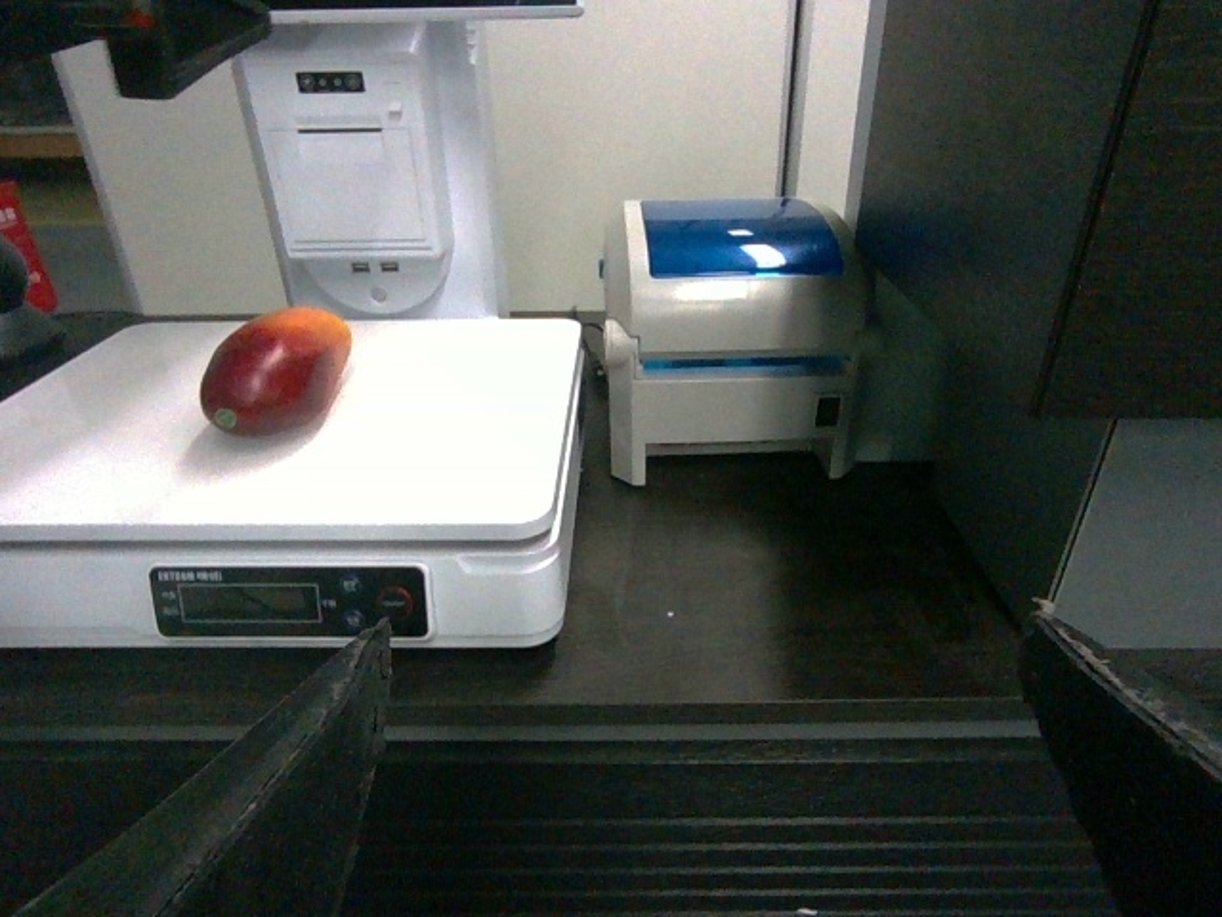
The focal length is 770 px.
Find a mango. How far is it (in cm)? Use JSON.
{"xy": [273, 369], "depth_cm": 39.7}
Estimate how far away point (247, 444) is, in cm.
41.7
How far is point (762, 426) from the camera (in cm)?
51.9
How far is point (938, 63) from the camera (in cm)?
34.9
